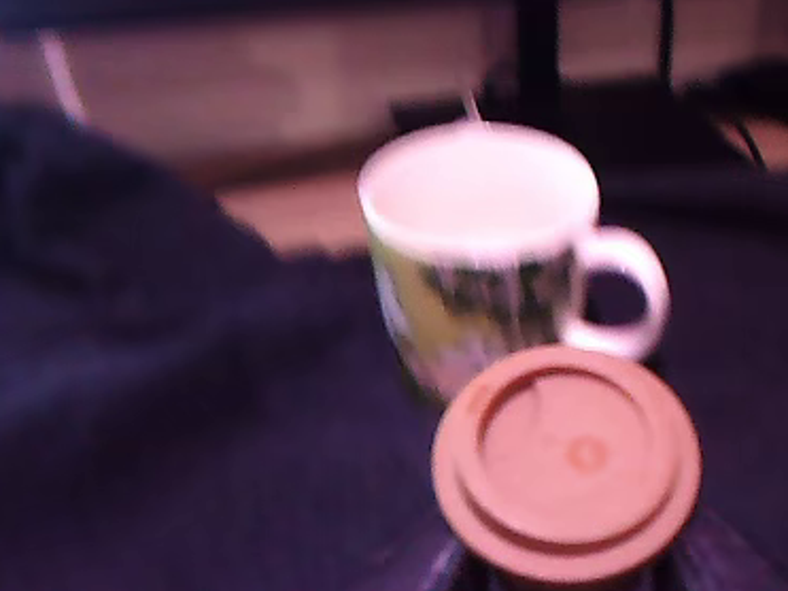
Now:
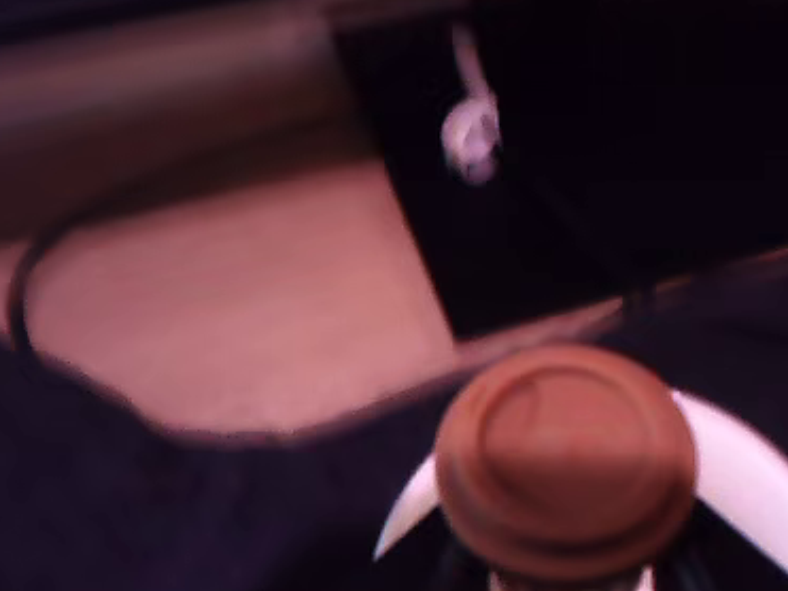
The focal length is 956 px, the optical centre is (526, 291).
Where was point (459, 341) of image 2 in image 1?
hidden
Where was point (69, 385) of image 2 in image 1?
[216, 207]
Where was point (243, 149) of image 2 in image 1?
[327, 160]
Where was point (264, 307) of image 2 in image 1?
[329, 218]
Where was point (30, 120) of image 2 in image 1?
[199, 147]
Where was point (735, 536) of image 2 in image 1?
on the gripper
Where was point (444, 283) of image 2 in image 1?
hidden
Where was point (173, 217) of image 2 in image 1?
[280, 185]
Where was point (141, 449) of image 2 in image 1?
[251, 239]
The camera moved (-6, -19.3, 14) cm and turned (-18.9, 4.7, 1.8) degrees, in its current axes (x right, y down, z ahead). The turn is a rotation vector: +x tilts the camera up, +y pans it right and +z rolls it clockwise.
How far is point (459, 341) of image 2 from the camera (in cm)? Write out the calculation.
Match in image 1: hidden, so can't triangulate
Estimated depth ≈ 29.1 cm
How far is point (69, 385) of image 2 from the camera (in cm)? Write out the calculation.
Match in image 1: (216, 207)
Lens distortion: small
Corrected for the turn = (216, 207) rotated by (18.9, -4.7, -1.8) degrees = (85, -129)
Disparity in y = -129 - 385 = -514 px
Pixels from centre = -129 - 291 = -420 px
Depth = (focal length × move down - pixels from centre × move ahead) / disparity = (956 × (-19.3) - (-420) × 14) / (-514) = (-18450.8 - (-5880)) / (-514) = -12570.8 / (-514) = 24.5 cm
